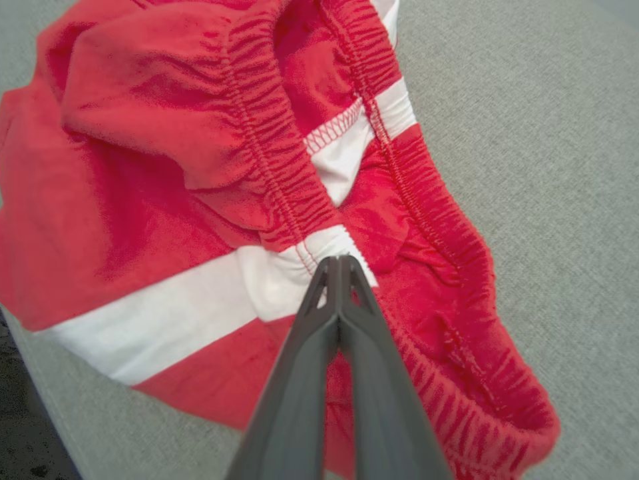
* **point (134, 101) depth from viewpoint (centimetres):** 10.7
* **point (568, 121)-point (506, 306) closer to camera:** point (506, 306)
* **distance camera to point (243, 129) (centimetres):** 10.4
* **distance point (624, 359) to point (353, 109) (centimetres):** 13.8
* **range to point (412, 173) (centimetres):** 13.2
